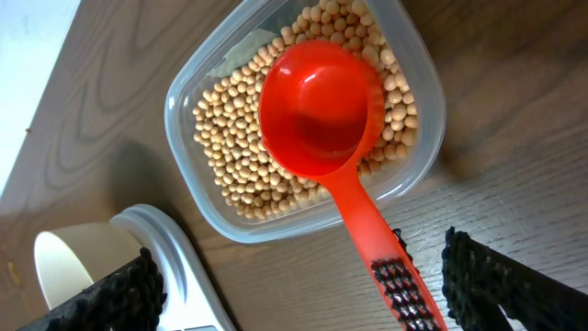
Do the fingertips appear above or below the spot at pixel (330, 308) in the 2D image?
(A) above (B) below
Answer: A
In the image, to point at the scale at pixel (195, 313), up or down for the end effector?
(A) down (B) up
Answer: A
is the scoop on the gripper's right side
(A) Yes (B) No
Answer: A
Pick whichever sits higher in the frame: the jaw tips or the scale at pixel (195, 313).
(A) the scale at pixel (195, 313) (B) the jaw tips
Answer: B
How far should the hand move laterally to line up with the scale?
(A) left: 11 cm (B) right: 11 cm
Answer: A
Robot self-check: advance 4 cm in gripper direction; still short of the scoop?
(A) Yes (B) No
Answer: A
